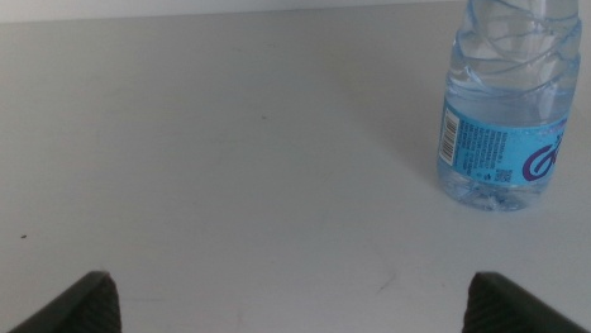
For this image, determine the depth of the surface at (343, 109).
17.7 inches or so.
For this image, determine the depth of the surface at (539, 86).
11.5 inches or so.
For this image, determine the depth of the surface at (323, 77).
19.3 inches or so.
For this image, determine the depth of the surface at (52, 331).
3.4 inches or so.
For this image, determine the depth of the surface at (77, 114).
17.7 inches or so.
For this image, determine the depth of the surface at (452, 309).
11.5 inches or so.
